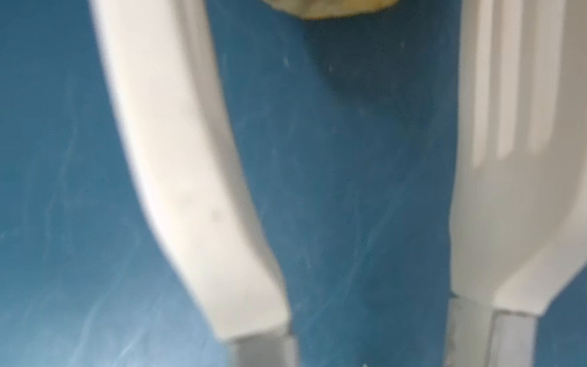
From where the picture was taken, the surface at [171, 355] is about 11.6 cm away.
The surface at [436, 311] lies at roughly 11.0 cm from the camera.
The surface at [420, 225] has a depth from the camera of 10.8 cm.
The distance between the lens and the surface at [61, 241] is 11.5 cm.
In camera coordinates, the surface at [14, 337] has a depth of 11.9 cm.
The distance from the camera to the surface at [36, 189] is 11.4 cm.
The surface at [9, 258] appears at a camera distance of 11.7 cm.
